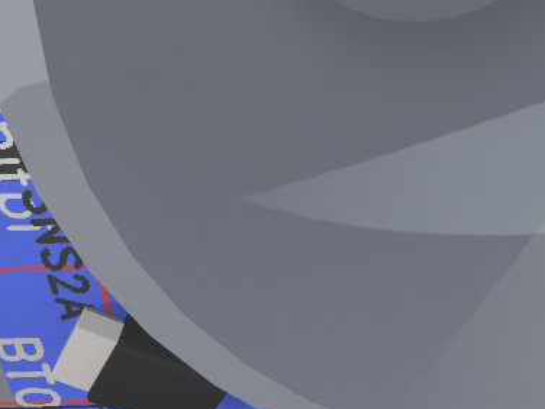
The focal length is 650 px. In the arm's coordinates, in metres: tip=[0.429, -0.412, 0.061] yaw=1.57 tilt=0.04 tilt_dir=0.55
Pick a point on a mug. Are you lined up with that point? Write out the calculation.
Mug: pixel (386, 64)
Going straight down, the gripper lands at: (441, 242)
Gap right in the image ≈ -0.017 m
Gap up in the image ≈ 0.052 m
Image right, in the arm's axes = (cos(yaw), sin(yaw)) = (cos(1.57), sin(1.57)) = (0.001, 1.000)
Image up, in the arm's axes = (-sin(yaw), cos(yaw)) = (-1.000, 0.001)
Move = gap right * image right + gap up * image up = -0.017 * (0.001, 1.000) + 0.052 * (-1.000, 0.001) = (-0.052, -0.017) m
New position = tip + move = (0.429, -0.412) + (-0.052, -0.017) = (0.377, -0.429) m
Distance to move = sqrt((-0.052)^2 + (-0.017)^2) = 0.055 m
Lined up (within 0.02 m)? 0.055 >= 0.02, so no
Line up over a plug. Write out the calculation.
Plug: pixel (134, 373)
Going straight down, the gripper lands at: (441, 242)
Gap right in the image ≈ -0.071 m
Gap up in the image ≈ -0.027 m
Image right, in the arm's axes = (cos(yaw), sin(yaw)) = (cos(1.57), sin(1.57)) = (0.001, 1.000)
Image up, in the arm's axes = (-sin(yaw), cos(yaw)) = (-1.000, 0.001)
Move = gap right * image right + gap up * image up = -0.071 * (0.001, 1.000) + (-0.027) * (-1.000, 0.001) = (0.027, -0.071) m
New position = tip + move = (0.429, -0.412) + (0.027, -0.071) = (0.456, -0.483) m
Distance to move = sqrt(0.027^2 + (-0.071)^2) = 0.076 m
Lined up already (within 0.02 m)? 0.076 >= 0.02, so no
